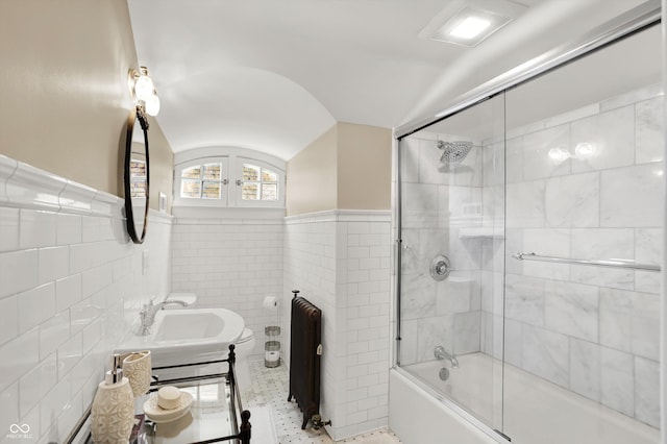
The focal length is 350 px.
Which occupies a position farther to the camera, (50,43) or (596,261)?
(596,261)

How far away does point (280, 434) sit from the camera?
2436mm

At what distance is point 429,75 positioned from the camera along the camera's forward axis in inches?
87.5

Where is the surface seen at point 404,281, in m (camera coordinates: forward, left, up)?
(2.56, -0.53, -0.44)

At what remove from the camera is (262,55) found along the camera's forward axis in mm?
1954

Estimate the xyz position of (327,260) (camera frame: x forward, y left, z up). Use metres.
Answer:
(2.55, 0.04, -0.28)

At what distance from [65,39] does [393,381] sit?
99.7 inches

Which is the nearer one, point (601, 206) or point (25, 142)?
point (25, 142)

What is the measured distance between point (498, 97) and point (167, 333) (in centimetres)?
240

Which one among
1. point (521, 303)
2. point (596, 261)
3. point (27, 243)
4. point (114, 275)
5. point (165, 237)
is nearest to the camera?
point (27, 243)

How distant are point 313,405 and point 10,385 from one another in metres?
2.14

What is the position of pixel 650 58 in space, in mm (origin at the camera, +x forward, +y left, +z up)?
(1495, -1364, 701)

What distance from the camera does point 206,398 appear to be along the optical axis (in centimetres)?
125

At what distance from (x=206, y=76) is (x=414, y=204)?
1.63 metres

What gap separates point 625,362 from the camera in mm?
1951

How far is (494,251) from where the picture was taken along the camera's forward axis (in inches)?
95.1

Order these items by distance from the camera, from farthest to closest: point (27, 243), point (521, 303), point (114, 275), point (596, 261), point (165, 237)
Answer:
point (165, 237) > point (521, 303) > point (596, 261) > point (114, 275) > point (27, 243)

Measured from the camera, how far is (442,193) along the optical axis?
245 cm

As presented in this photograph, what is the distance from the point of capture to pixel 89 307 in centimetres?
108

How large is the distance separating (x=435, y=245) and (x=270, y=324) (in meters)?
2.21

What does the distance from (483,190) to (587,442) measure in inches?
60.8

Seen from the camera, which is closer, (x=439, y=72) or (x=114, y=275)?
(x=114, y=275)

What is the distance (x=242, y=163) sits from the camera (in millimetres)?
3832
